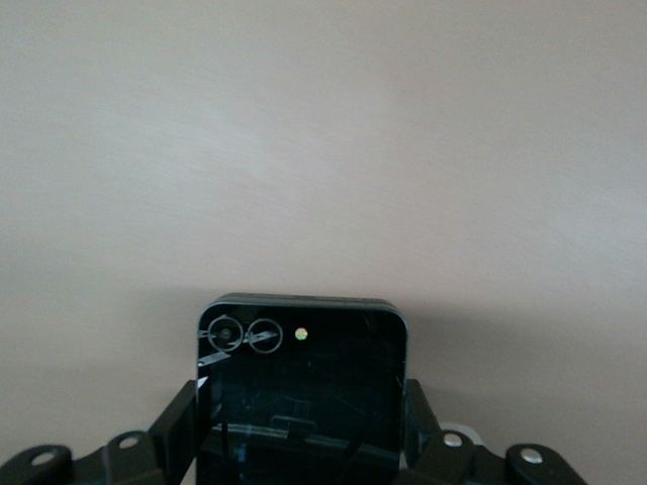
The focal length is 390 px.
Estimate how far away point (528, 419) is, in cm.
20.1
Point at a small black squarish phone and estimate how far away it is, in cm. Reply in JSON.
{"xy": [301, 378], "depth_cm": 13.0}
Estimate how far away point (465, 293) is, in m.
0.198
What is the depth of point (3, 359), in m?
0.186
